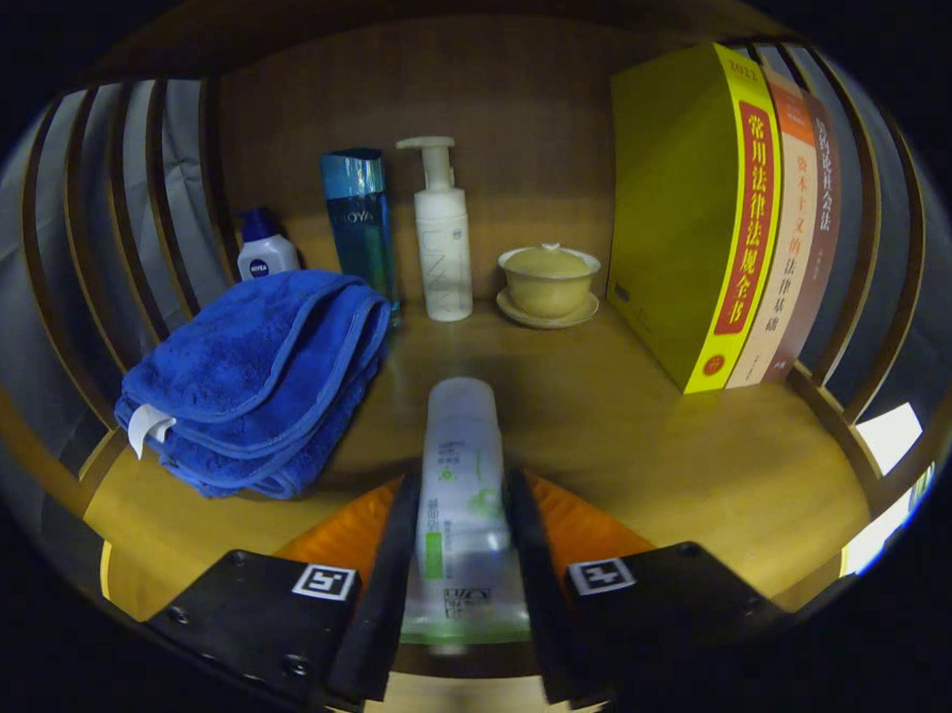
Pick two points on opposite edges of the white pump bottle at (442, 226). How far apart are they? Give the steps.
True span ≈ 4.4 cm
Opposite edges: (416, 232), (469, 222)
Apparent span = √((469 - 416)² + (232 - 222)²) = 54 px
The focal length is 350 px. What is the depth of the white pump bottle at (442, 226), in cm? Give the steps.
Distance = focal length · true span / apparent span = 350 · 4.4 / 54 = 28.5 cm
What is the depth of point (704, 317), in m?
0.177
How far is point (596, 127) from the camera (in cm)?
23.3
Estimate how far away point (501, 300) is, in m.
0.312
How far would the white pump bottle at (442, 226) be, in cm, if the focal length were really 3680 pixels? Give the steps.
Distance = focal length · true span / apparent span = 3680 · 4.4 / 54 = 299.9 cm
